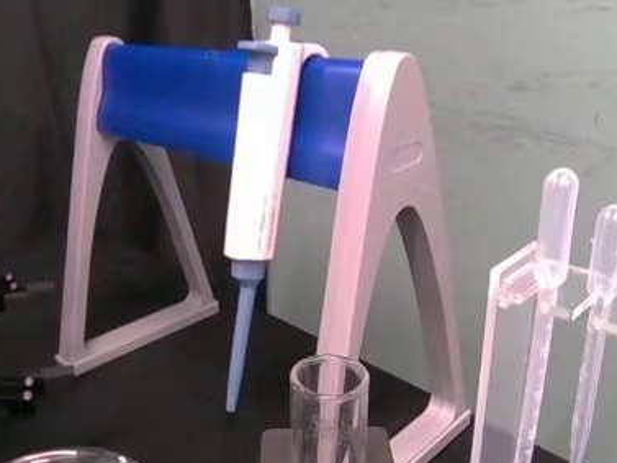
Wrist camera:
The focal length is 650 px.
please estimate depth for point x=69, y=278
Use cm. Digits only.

53.8

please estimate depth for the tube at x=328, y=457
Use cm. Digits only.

13.9

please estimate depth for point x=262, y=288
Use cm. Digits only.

113.0

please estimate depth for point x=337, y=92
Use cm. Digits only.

34.6

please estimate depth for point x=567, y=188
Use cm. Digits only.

27.3

